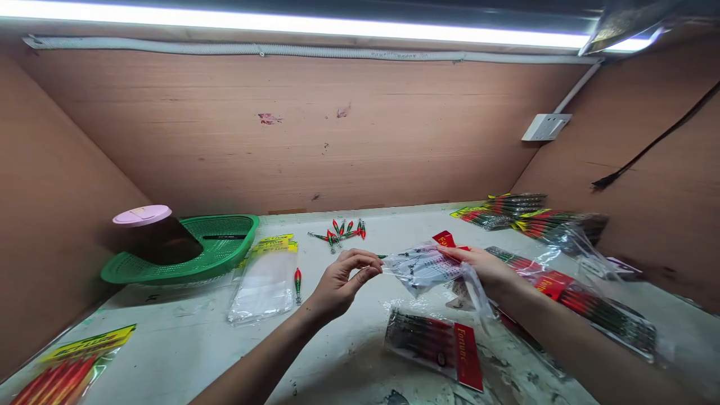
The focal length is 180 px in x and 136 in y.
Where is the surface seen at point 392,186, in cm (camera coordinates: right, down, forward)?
(12.8, -7.6, 59.0)

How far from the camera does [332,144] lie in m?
0.463

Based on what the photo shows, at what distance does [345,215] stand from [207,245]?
450mm

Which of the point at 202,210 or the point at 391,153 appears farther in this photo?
the point at 202,210

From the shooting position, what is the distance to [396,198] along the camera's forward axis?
24.83 inches

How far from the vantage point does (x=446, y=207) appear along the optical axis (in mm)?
716

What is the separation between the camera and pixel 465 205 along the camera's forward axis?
72.3cm

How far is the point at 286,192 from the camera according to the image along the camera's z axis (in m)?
0.551

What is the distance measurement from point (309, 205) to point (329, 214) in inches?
4.08

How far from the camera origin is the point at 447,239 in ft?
1.009

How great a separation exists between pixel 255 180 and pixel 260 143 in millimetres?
143

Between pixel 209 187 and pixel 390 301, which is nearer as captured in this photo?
pixel 390 301

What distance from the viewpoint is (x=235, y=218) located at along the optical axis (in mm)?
561

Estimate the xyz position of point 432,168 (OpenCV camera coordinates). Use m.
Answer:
(0.248, -0.146, 0.562)

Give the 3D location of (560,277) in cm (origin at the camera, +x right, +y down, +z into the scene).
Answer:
(40.5, 19.4, 34.6)

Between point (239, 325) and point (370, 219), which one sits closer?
point (239, 325)

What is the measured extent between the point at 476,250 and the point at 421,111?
0.431 m

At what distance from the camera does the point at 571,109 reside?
0.468 metres

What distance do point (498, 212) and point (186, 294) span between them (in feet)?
3.136

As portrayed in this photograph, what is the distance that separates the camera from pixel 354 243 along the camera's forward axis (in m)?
0.521

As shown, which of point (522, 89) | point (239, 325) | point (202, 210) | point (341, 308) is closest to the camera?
point (341, 308)

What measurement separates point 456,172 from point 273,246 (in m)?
0.647

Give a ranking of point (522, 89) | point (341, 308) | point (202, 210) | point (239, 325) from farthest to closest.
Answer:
1. point (202, 210)
2. point (522, 89)
3. point (239, 325)
4. point (341, 308)
